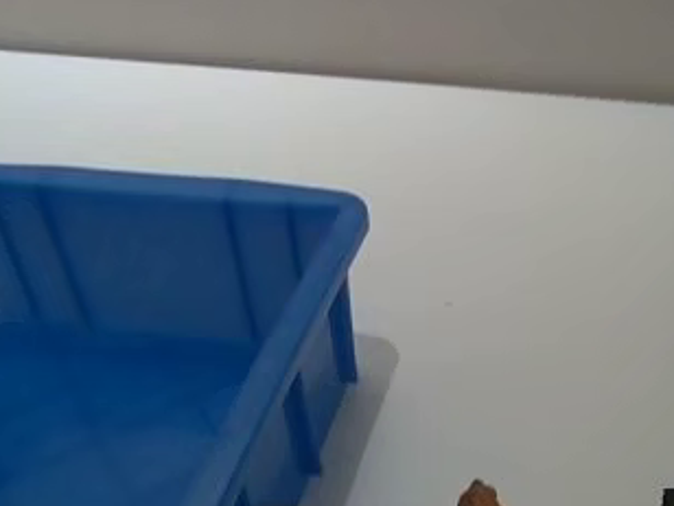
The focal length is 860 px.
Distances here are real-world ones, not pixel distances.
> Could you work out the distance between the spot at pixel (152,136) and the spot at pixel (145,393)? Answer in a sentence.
The spot at pixel (152,136) and the spot at pixel (145,393) sit about 0.221m from each other.
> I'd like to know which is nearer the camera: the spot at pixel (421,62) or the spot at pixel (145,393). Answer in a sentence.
The spot at pixel (421,62) and the spot at pixel (145,393) differ in depth, and the closer of them is the spot at pixel (145,393).
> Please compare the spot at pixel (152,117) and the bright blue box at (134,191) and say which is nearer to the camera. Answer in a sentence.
Depth-wise, of the spot at pixel (152,117) and the bright blue box at (134,191), the nearer is the bright blue box at (134,191).
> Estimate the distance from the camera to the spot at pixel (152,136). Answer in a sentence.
The estimated depth of the spot at pixel (152,136) from the camera is 0.521m.
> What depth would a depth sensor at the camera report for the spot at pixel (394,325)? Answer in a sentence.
The estimated depth of the spot at pixel (394,325) from the camera is 0.365m.
